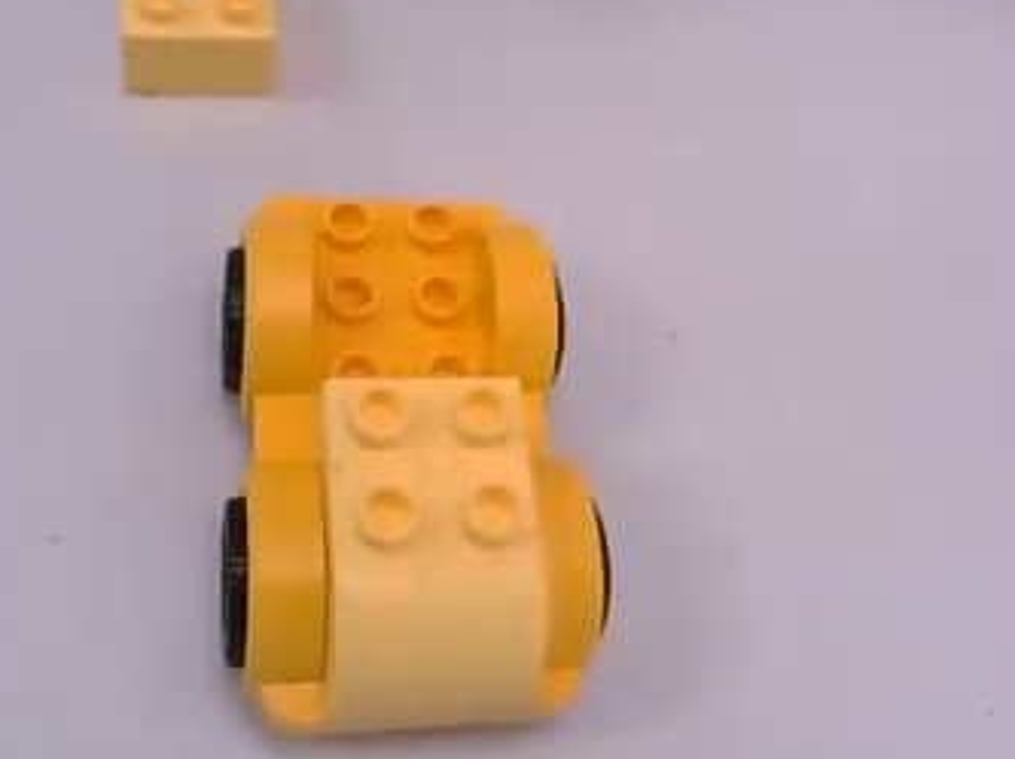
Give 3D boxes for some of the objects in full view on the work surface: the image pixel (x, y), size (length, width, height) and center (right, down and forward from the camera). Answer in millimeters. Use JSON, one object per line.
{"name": "yellow toy block", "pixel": [440, 583], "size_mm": [47, 32, 44], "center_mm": [-14, 30, 195]}
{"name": "yellow toy car", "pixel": [406, 544], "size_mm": [91, 58, 43], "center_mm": [-18, 10, 205]}

